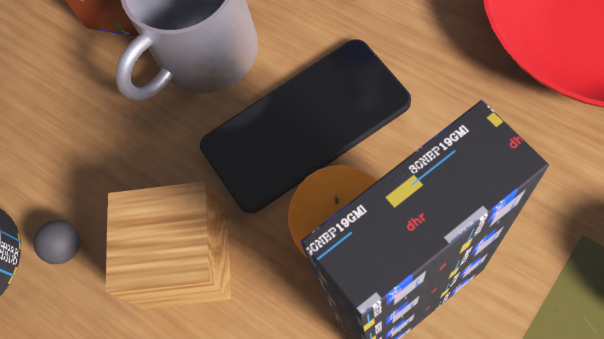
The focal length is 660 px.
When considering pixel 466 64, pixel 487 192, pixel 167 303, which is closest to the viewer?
pixel 487 192

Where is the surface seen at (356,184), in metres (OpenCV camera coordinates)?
(0.033, 0.009, 0.399)

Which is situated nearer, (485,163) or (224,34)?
(485,163)

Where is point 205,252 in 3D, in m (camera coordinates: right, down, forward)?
(-0.057, 0.049, 0.390)

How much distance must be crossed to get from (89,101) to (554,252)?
0.352 meters

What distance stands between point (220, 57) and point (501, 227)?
238 mm

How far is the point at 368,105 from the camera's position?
0.472 meters

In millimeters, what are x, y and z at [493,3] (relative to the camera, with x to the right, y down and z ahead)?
(135, -117, 466)

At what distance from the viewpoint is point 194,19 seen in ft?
1.710

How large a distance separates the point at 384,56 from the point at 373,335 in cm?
24.7

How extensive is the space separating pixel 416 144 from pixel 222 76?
0.487 ft

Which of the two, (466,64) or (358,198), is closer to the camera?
(358,198)

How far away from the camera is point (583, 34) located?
1.567 feet

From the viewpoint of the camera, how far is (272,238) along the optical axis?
0.453 m

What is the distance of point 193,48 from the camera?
0.442m

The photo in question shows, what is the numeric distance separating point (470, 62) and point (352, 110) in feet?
0.313

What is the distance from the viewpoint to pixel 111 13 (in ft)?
1.642

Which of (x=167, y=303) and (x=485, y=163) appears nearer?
(x=485, y=163)

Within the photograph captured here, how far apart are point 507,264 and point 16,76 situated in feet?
1.300

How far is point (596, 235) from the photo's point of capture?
0.429 meters

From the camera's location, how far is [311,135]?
0.469m

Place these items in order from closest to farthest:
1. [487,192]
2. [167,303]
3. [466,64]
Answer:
[487,192], [167,303], [466,64]

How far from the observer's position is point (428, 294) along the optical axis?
0.330 m
